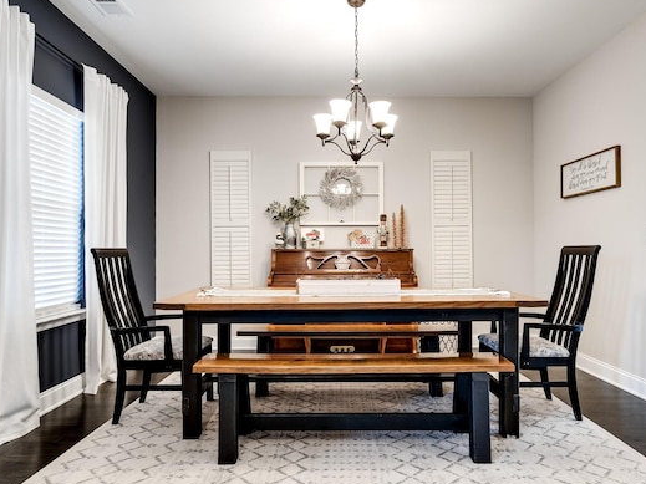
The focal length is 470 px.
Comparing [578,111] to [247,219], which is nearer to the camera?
[578,111]

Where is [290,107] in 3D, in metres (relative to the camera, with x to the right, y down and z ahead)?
(-0.35, -1.48, 5.21)

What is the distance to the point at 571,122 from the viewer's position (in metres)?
4.31

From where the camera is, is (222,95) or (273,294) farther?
(222,95)

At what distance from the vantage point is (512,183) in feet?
16.9

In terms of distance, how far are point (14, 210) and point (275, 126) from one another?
9.63ft

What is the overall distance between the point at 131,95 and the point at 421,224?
10.6 ft

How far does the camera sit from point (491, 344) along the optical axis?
2953mm

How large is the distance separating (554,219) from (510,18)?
7.13ft

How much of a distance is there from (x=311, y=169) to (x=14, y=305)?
3.14m

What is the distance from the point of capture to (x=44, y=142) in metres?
3.34

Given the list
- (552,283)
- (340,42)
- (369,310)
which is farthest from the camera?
(552,283)

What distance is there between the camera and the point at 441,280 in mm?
5133

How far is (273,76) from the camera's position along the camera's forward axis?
458 centimetres

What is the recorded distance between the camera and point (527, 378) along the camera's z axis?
368cm

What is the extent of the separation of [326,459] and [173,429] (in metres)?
1.00

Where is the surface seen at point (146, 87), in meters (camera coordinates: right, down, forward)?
(-1.83, -1.61, 4.99)

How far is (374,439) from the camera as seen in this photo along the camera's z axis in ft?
8.33

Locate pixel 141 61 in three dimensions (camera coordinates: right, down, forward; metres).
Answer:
(-1.62, -1.61, 4.29)

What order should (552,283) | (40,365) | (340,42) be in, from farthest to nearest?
(552,283) → (340,42) → (40,365)

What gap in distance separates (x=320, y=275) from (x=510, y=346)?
2.53 metres

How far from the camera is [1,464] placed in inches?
92.3

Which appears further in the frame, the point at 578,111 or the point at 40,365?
the point at 578,111
